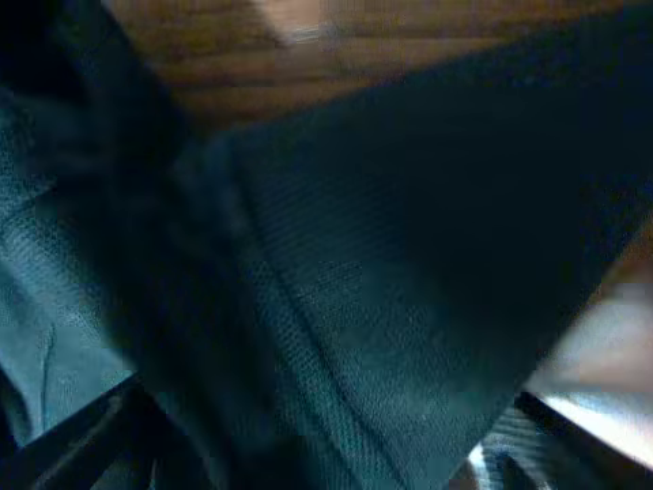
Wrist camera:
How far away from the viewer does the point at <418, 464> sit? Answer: 8.0 cm from the camera.
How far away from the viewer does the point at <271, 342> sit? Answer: 7.8 cm from the camera.
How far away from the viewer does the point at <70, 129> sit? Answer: 8.2 cm from the camera.
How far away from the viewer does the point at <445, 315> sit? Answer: 7.1 cm from the camera.
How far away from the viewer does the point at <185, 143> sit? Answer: 9.3 cm from the camera.
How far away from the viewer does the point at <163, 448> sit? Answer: 8.1 cm from the camera.
